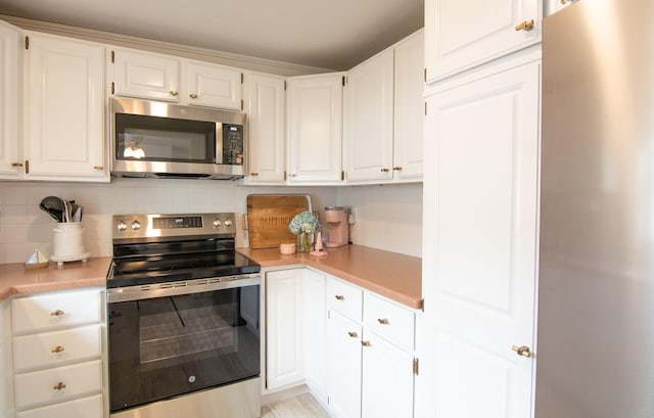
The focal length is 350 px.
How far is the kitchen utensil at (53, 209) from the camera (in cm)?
203.9
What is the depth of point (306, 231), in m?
2.461
